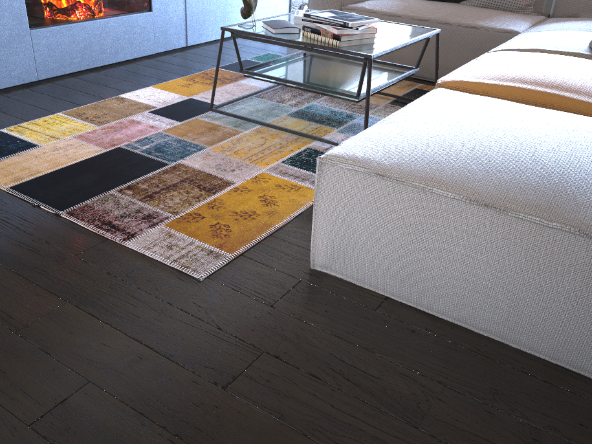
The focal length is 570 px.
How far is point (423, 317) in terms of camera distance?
1.49 meters

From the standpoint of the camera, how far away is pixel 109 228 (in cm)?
176

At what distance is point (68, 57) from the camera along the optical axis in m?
3.18

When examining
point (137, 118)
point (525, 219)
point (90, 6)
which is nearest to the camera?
point (525, 219)

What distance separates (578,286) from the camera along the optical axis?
48.7 inches

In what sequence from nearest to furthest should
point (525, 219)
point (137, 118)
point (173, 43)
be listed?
point (525, 219), point (137, 118), point (173, 43)

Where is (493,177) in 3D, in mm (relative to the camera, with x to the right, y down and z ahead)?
(466, -105, 1369)

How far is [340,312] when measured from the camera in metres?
1.48

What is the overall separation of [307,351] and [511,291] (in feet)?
1.60

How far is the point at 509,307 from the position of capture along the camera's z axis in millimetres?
1341

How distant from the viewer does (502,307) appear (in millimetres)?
1353

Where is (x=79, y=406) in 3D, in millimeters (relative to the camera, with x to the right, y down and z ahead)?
(-443, 376, 1157)

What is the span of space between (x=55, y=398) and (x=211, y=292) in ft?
1.58

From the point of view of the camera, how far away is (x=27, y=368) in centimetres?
124

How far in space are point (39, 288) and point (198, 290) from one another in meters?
0.42

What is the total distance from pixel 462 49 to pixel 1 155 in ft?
8.21

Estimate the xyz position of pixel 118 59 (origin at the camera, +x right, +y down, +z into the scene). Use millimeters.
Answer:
(-1085, -988, 3484)

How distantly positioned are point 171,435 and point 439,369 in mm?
616

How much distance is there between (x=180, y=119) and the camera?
2671 mm

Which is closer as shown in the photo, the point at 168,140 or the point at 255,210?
the point at 255,210

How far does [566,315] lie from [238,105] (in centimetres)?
201

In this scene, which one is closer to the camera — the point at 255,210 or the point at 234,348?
the point at 234,348

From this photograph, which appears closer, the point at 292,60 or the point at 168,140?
the point at 168,140
